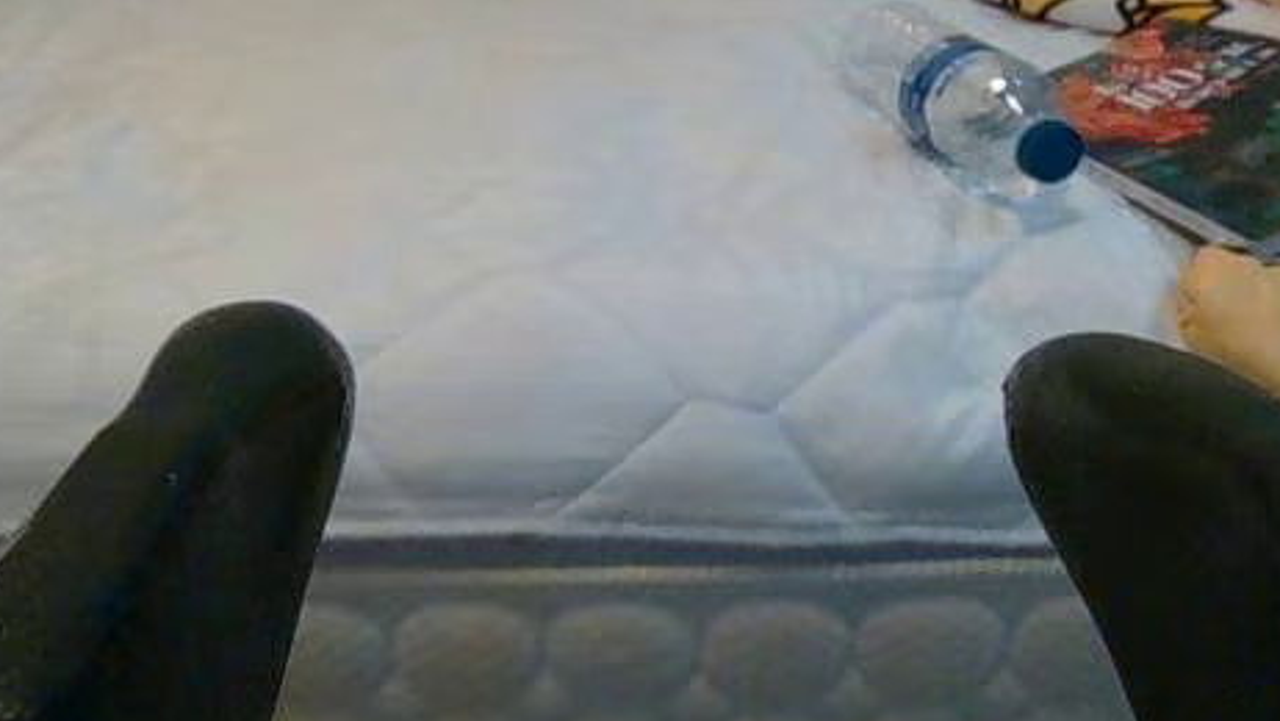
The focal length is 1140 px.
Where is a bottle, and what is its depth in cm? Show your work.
Position in the image: (973, 106)
Edges: (921, 147), (1001, 52)
Size in the image = sqrt((1001 - 921)^2 + (147 - 52)^2) = 124 px
Physical size: about 6.1 cm
Distance from the camera = focal length * physical size / size in the image = 1140 * 6.1 / 124 = 56.1 cm
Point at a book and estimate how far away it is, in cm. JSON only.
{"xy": [1250, 140], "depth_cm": 53.7}
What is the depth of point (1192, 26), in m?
0.639
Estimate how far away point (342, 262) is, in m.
0.520
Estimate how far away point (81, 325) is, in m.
0.482
